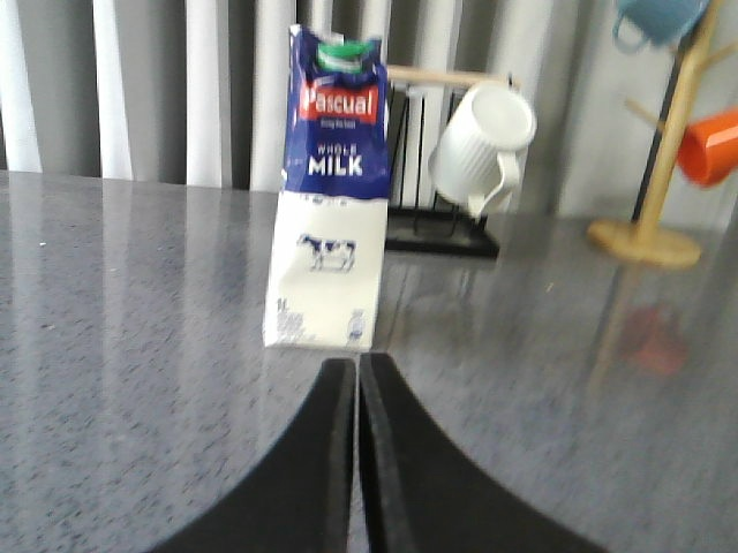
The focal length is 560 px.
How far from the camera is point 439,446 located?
7.8 cm

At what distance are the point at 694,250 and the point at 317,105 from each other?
55.4cm

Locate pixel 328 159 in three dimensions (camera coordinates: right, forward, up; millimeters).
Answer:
(-25, 342, 56)

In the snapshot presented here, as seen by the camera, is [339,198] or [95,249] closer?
[339,198]

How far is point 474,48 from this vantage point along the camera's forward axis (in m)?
0.75

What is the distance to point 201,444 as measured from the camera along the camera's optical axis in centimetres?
29.2

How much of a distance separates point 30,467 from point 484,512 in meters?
0.27

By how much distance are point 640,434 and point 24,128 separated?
29.06 inches

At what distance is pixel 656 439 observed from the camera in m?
0.34

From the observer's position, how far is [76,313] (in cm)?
40.0

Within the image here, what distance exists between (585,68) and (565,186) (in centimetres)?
16.1

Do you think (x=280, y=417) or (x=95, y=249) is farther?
(x=95, y=249)

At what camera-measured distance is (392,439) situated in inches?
3.14

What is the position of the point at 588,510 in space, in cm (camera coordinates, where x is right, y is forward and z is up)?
(10.8, 28.1, -12.8)

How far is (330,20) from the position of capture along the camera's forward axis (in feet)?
2.27

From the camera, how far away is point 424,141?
74.1cm

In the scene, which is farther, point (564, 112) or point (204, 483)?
point (564, 112)

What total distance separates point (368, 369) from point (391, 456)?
0.095 ft

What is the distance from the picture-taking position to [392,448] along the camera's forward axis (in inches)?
3.05

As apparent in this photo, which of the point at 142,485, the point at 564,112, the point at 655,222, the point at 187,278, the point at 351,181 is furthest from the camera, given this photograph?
the point at 564,112

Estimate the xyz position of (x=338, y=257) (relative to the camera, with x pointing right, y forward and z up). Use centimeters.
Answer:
(-2.1, 36.8, -0.4)

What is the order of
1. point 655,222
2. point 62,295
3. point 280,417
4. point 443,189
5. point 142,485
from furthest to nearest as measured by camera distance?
point 655,222
point 443,189
point 62,295
point 280,417
point 142,485

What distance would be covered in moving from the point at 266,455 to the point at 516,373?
0.34 metres
